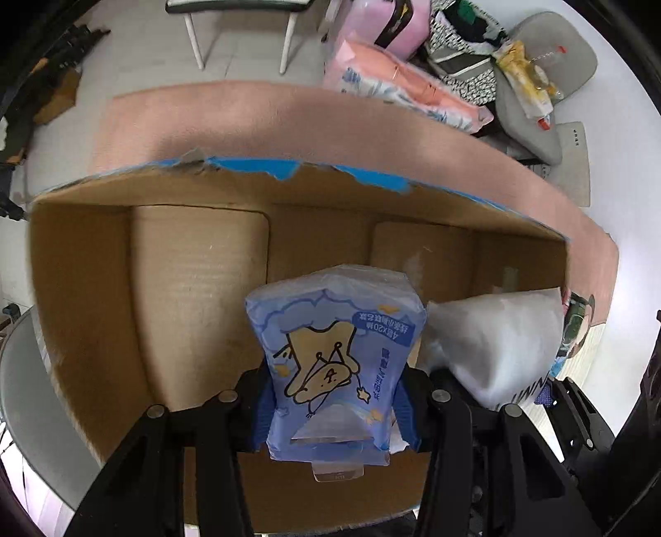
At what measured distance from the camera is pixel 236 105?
0.524ft

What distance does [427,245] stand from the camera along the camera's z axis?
218mm

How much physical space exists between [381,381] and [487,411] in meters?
0.04

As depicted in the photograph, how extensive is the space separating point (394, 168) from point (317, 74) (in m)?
0.93

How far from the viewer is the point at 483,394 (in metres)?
0.09

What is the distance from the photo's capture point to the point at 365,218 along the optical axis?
0.20 metres

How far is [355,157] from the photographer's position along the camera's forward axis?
7.49 inches

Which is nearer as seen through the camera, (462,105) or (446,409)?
(446,409)

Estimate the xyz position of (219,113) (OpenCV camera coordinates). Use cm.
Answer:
(-9.1, -13.6, 15.8)

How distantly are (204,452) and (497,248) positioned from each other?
0.26 metres

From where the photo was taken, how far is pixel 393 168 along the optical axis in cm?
19.9

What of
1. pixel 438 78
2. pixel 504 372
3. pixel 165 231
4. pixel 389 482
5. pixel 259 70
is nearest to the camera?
pixel 504 372

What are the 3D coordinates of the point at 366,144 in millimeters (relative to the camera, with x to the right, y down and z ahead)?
(29, -114, 190)

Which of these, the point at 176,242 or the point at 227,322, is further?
the point at 227,322

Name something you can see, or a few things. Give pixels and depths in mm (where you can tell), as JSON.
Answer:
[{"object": "open cardboard box", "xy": [83, 298]}, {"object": "blue tissue pack", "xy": [335, 355], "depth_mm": 95}]

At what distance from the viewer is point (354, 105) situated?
0.594ft

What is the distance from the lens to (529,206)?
0.24 meters

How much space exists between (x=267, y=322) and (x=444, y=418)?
0.07m
